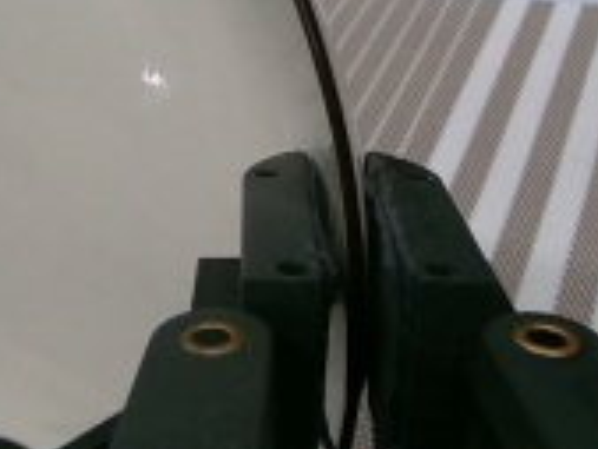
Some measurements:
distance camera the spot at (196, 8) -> 11.7 centimetres.
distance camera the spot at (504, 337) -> 7.1 centimetres.
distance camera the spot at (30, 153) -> 15.8 centimetres.
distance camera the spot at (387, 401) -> 8.1 centimetres.
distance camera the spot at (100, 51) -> 13.6 centimetres.
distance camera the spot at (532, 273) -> 24.5 centimetres.
